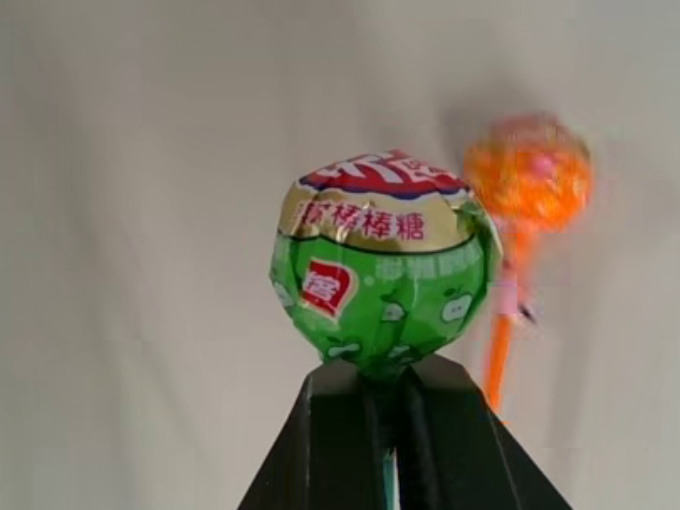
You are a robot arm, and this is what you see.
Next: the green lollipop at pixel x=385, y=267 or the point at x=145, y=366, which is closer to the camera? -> The green lollipop at pixel x=385, y=267
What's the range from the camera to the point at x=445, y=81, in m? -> 0.168m
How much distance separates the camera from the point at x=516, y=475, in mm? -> 69mm
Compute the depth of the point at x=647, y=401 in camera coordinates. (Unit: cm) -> 14.7cm
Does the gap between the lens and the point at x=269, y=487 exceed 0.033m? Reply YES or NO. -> YES
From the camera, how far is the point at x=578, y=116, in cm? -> 15.9cm
